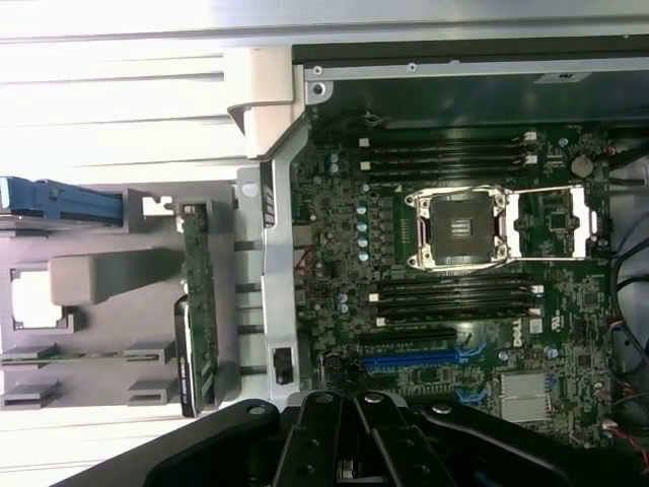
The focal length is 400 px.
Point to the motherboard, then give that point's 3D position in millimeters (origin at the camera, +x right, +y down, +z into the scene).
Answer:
(335, 255), at (10, 6, 360)

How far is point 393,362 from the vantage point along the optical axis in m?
0.362

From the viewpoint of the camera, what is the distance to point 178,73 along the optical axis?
0.369 meters

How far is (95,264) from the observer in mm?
232

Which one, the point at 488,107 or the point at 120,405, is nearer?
the point at 488,107

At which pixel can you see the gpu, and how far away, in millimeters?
[200,305], 312 millimeters

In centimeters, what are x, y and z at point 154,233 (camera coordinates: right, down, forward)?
(-15.6, -1.3, 36.8)

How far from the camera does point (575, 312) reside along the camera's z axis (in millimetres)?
371

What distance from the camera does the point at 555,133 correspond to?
0.364 metres

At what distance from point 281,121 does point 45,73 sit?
0.300 m

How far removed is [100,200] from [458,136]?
0.993ft

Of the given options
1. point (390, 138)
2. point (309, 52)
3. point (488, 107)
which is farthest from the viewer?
point (390, 138)

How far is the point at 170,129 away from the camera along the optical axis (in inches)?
14.61

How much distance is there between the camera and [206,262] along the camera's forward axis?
33.4cm

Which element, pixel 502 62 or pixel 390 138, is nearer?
pixel 502 62

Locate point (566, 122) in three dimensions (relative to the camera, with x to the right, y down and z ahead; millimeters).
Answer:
(222, -115, 361)

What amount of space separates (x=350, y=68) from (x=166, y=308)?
27.5cm

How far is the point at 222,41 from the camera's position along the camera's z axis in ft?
1.209

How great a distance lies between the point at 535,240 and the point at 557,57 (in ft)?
0.641

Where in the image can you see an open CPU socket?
(461, 228)
